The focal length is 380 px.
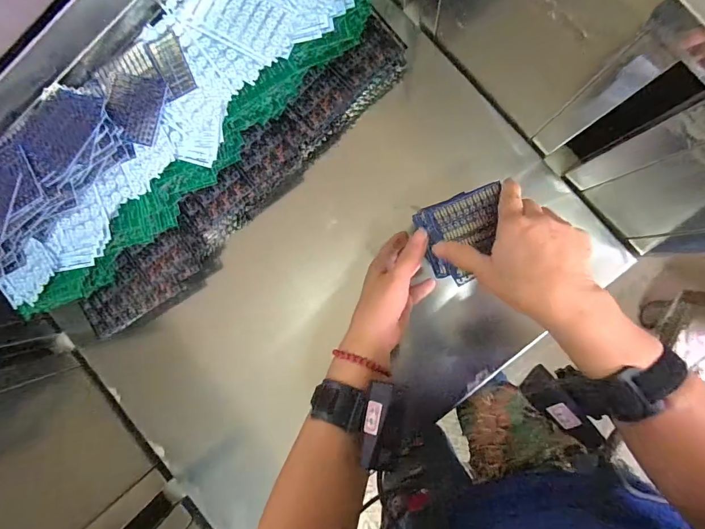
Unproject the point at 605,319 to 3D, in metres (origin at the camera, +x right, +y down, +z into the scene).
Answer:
(0.184, 0.040, 0.279)

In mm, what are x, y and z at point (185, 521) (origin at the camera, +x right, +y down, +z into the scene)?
(-234, 361, 539)

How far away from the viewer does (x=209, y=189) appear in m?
0.52

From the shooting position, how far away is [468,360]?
526 mm

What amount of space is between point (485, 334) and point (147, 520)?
0.51 metres

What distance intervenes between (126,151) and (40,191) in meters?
0.10

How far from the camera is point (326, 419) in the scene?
1.121ft

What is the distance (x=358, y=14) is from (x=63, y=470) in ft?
2.36

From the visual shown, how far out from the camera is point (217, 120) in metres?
0.44

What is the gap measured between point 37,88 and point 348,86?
362 millimetres

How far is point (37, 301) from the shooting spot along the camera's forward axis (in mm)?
479

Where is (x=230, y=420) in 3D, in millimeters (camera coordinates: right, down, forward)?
(-239, 306, 756)

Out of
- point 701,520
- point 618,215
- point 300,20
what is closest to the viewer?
point 701,520

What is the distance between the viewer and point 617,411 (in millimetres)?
290

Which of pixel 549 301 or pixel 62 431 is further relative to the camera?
pixel 62 431

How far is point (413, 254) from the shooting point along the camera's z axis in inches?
14.55

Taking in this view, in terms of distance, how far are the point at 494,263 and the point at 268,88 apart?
336 mm

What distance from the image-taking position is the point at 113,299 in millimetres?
542

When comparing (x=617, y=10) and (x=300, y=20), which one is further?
(x=300, y=20)

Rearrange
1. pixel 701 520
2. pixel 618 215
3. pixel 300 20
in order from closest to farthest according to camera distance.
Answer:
pixel 701 520 < pixel 300 20 < pixel 618 215

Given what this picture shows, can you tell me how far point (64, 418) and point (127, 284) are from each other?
0.22 meters

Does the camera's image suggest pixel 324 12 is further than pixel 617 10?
Yes

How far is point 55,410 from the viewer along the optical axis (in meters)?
0.55
